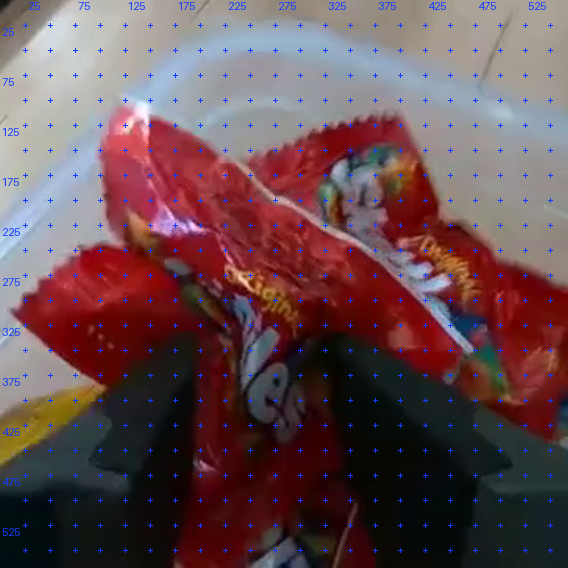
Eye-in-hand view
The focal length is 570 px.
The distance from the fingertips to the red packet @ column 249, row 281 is 0.02 metres.
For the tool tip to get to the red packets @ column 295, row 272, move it 0.00 metres to the right, 0.02 metres up and 0.00 metres back.
